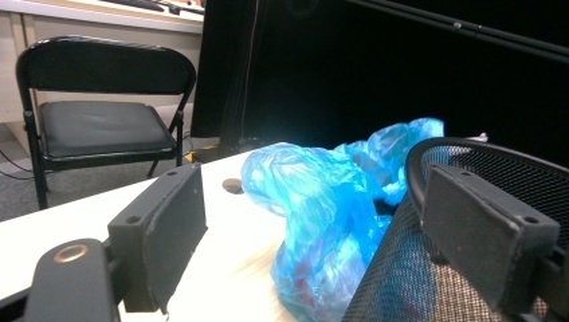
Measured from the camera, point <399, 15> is 111.1cm away.
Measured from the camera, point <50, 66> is 72.4cm away.
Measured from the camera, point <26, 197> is 118.5cm away.
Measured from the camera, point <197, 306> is 33.3cm away.
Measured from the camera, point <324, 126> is 145.7cm away.
